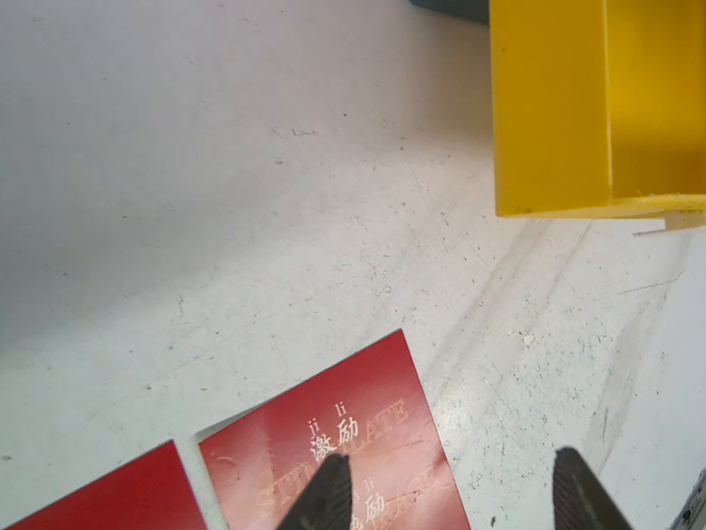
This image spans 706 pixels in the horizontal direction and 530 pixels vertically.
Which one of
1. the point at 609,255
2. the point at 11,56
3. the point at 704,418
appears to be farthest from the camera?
the point at 704,418

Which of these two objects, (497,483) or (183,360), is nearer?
(183,360)

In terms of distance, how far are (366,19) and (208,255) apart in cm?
14.1

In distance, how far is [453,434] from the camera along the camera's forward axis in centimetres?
23.8

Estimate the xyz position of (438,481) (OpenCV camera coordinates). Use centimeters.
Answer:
(4.7, 10.5, 23.2)

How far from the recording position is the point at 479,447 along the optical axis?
0.24 meters

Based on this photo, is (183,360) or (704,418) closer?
(183,360)

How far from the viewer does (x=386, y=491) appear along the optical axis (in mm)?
222

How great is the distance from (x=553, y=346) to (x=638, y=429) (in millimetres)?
106

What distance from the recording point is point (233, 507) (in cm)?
19.7

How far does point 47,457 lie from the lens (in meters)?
0.18

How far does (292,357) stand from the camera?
0.685 ft

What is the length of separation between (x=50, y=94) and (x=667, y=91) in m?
0.29

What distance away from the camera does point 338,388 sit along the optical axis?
0.21 metres

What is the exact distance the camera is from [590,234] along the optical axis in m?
0.29

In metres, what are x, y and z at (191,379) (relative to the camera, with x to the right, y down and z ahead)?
(-0.061, 0.042, 0.195)

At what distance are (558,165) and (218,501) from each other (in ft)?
0.59

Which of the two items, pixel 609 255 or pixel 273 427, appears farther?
pixel 609 255

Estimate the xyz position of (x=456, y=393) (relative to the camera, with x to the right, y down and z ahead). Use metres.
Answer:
(0.059, 0.066, 0.240)

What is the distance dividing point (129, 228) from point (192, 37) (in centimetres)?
8.1

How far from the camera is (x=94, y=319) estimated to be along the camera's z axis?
184 mm

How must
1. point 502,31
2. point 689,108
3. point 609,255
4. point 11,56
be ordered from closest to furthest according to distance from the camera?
point 502,31 < point 11,56 < point 689,108 < point 609,255

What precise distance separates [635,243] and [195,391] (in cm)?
31.2
